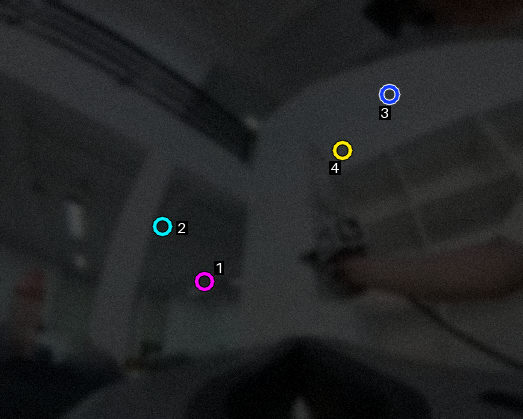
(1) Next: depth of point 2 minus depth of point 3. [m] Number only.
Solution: 1.37
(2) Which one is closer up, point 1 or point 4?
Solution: point 4
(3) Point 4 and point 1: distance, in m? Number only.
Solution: 4.53
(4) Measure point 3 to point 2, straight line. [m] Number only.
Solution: 2.90
